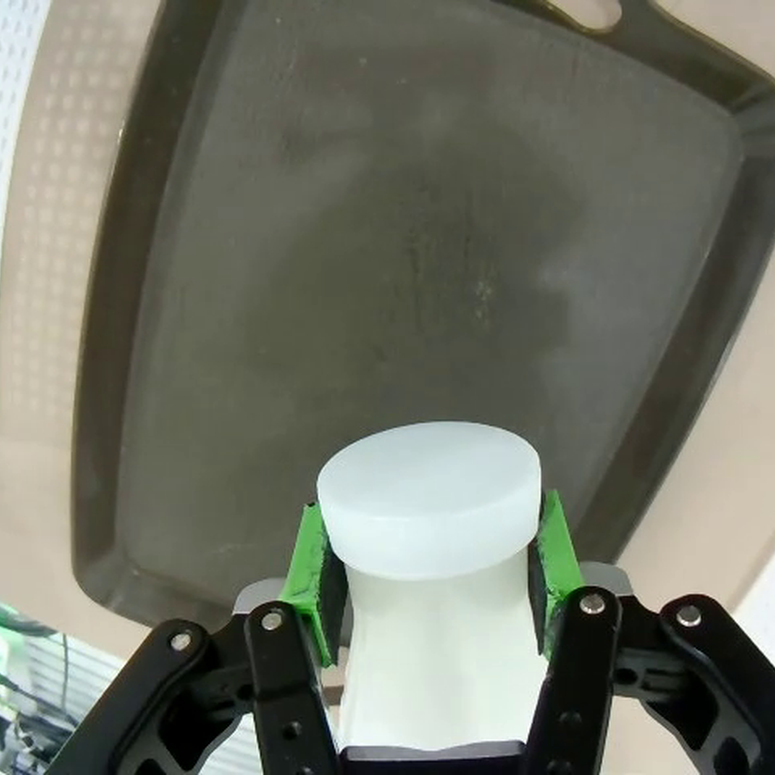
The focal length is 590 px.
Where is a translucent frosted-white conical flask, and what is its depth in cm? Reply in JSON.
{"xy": [430, 507], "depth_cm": 11.9}
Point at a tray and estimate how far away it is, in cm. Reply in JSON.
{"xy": [389, 213], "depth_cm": 24.5}
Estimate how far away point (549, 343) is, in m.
0.268
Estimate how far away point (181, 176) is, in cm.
23.5
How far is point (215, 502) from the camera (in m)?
0.301
